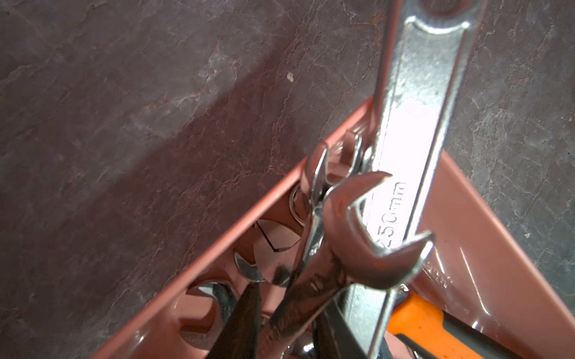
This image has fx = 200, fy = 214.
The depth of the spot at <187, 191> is 14.0 centimetres.
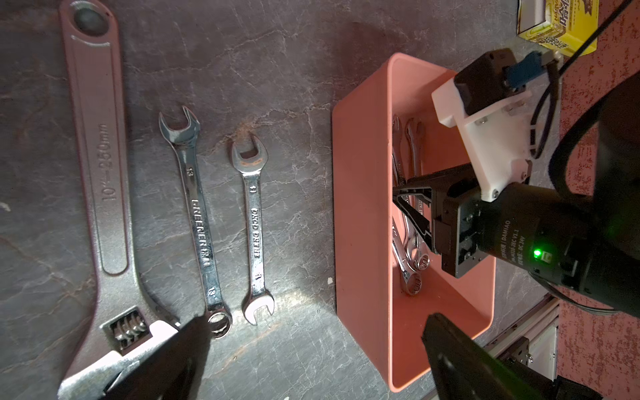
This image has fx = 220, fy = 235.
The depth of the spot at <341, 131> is 20.8 centimetres.
